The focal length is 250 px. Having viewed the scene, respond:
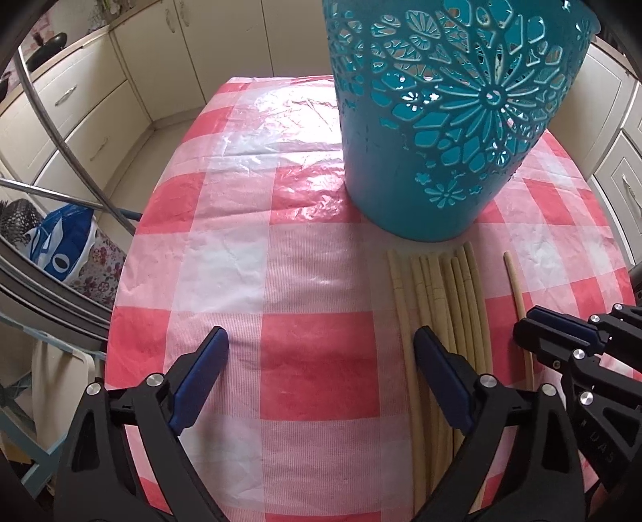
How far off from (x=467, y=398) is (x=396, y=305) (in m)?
0.07

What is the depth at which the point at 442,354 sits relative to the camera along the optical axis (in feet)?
0.28

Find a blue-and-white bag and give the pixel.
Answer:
[59, 244]

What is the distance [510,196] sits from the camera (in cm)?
15.6

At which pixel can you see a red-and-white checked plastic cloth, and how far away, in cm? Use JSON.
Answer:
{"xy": [248, 241], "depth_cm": 14.4}

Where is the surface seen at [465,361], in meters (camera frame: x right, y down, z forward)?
(0.057, 0.039, 0.078)

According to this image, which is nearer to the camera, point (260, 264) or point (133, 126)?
point (260, 264)

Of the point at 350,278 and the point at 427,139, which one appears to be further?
the point at 350,278

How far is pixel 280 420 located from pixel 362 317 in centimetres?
6.5

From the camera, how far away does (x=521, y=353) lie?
4.03 inches

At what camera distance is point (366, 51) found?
0.202 ft

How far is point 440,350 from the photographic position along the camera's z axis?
8.8cm

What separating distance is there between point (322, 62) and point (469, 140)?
1.09 metres

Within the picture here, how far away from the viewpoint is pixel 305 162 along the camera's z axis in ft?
0.57

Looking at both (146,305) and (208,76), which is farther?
(208,76)

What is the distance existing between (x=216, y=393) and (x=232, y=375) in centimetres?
1.3

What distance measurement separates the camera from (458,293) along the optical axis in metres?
0.12

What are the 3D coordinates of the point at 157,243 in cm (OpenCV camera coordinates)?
(-11.3, -1.2, 14.6)

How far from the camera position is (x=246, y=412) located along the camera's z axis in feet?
0.32
